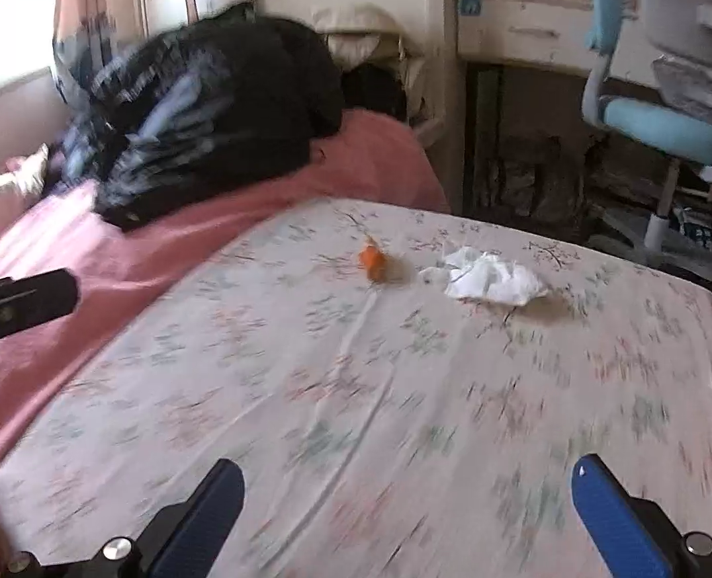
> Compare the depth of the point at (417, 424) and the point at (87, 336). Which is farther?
the point at (87, 336)
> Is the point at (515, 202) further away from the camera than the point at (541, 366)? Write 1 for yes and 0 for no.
1
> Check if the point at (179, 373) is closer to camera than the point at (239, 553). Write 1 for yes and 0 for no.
0
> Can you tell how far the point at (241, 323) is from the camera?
13.0 inches
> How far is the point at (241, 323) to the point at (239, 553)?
7.6 inches
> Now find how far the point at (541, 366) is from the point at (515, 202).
46.5 inches
